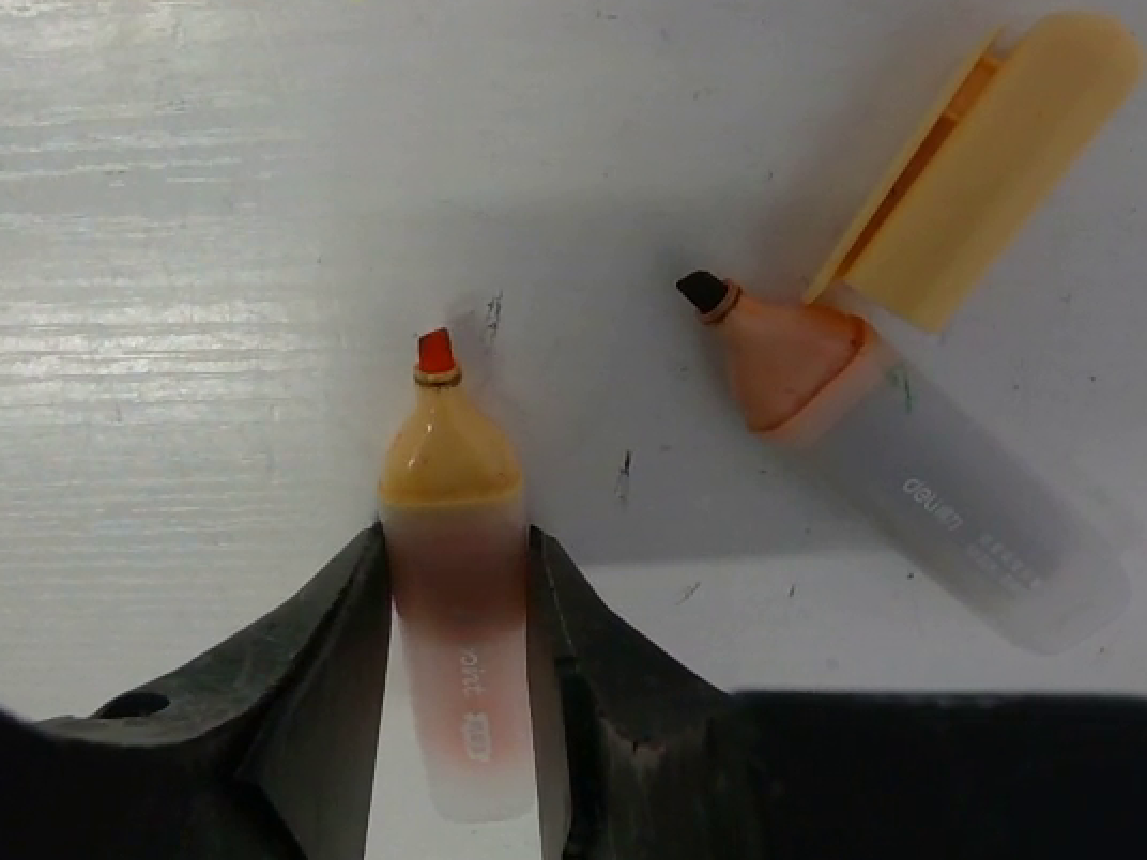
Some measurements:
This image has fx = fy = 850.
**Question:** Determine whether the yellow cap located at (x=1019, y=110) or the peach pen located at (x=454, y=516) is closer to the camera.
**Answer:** the yellow cap

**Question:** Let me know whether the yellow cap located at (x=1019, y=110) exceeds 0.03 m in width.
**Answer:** no

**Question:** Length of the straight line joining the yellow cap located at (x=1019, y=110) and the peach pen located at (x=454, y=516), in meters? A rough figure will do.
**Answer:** approx. 0.09 m

